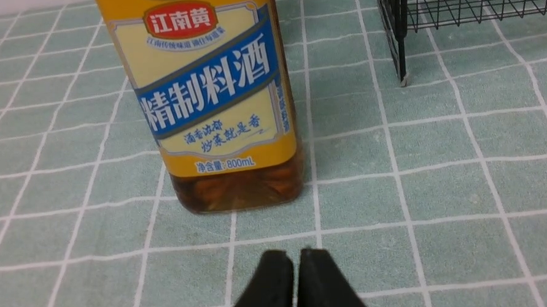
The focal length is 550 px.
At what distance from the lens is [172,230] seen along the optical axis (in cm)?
32.0

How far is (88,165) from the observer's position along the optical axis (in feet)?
1.236

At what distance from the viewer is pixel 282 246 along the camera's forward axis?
29.8cm

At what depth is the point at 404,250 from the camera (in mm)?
283

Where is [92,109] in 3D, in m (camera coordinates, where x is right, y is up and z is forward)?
(-0.138, 0.034, 0.427)

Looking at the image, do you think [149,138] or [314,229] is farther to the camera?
[149,138]

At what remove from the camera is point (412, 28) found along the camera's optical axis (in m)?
0.434

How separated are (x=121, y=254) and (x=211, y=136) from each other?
0.090 m

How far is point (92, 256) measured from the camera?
31.6 centimetres

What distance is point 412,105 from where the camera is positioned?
36.8cm

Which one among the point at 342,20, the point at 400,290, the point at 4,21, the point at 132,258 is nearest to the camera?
the point at 400,290

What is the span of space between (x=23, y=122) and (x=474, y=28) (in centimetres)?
35.3

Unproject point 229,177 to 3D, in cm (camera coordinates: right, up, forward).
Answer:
(-2.4, -1.3, 30.2)

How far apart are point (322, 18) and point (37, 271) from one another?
0.298 meters

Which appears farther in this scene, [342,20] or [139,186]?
[342,20]

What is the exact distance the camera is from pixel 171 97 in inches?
10.41

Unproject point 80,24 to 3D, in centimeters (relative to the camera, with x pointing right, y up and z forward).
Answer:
(-18.6, 12.4, 53.9)

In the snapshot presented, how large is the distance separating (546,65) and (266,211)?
21.8 cm

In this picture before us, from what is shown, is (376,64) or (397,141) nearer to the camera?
(397,141)

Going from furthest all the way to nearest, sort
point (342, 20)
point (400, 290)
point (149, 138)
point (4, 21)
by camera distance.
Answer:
point (4, 21) > point (342, 20) > point (149, 138) > point (400, 290)

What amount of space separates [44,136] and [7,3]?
24.7 cm

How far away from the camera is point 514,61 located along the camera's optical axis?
384 mm

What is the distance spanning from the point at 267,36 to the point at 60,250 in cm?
17.8
